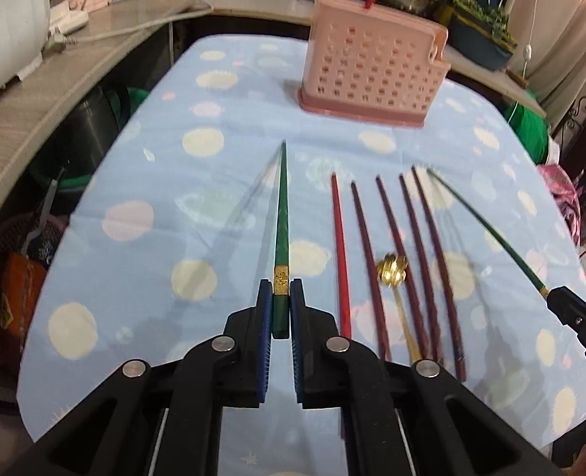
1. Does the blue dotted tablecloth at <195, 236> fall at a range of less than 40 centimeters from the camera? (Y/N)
Y
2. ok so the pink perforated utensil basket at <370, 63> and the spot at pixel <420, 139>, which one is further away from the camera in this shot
The spot at pixel <420, 139> is further.
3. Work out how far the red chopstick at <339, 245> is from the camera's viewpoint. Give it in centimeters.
Close to 24.5 centimeters.
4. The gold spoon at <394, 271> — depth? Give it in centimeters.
About 23.3 centimeters.
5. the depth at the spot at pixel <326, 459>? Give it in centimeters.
Close to 15.6 centimeters.
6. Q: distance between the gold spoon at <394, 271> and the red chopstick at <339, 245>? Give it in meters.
Around 0.052 meters.
